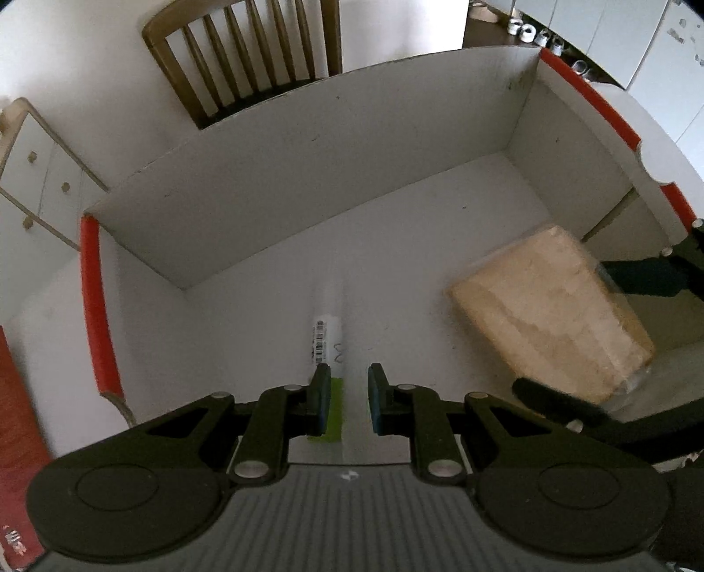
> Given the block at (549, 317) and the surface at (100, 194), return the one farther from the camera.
The surface at (100, 194).
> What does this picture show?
It shows a black gripper above an open white box containing a tube and a tan item in clear wrapping, with a room in the background.
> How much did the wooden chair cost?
I can't tell the chair's price from a photo.
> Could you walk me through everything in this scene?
A black two-fingered gripper reaches over an open white box with red edges, which holds a white and green tube and a tan, square-looking item in clear wrapping. A second dark gripper is at the right, near the wrapped item. Behind the box are a wooden chair with a slatted back, a white set of drawers with round knobs, and some shoes near pale cabinets.
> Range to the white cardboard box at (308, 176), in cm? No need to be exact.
17 centimeters.
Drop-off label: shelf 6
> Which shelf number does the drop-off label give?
The label gives shelf 6.
